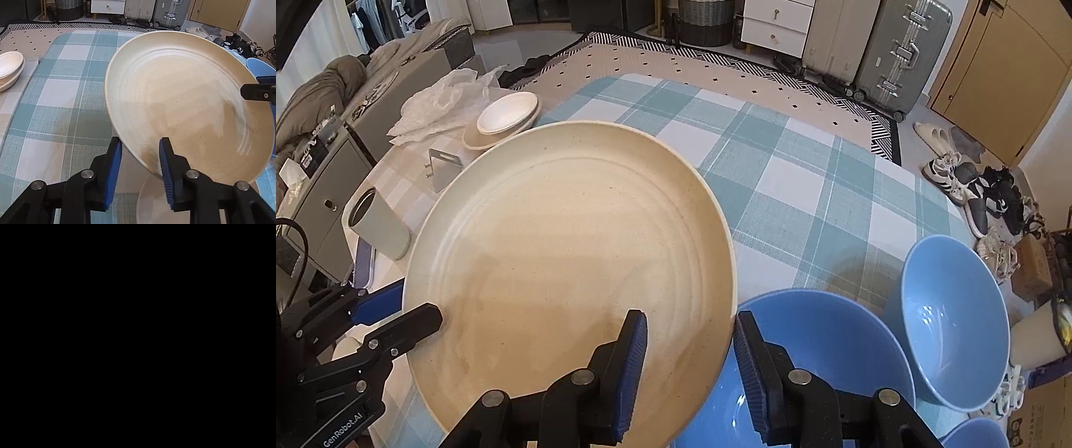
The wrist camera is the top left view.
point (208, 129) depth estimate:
18.3 centimeters.
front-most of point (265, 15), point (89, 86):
Point (89, 86).
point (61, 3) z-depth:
168.0 centimeters.
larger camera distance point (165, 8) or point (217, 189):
Point (165, 8).
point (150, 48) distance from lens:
20.3 centimeters.
